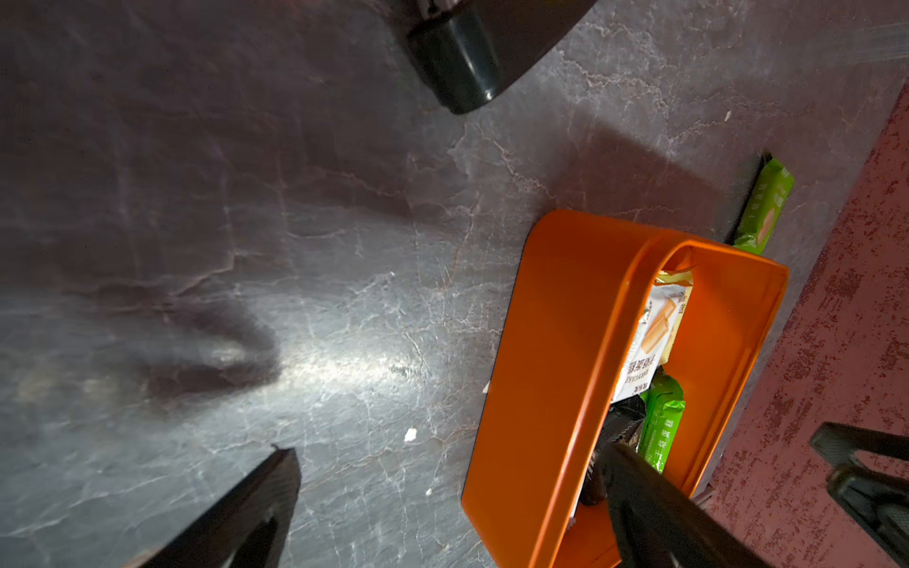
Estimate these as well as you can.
Would turning the camera to the right make the white packet at (667, 294) drift toward the edge of the frame?
=> No
Is a rightward sweep from the image centre the one that risks meeting the green packet at (774, 182)?
=> Yes
If the gripper must avoid moving toward the green packet at (774, 182), should it shift left or right in the camera image?
=> Left
If your eyes travel down the frame, which of the white packet at (667, 294) or the green packet at (774, 182) is the final one they meet?
=> The white packet
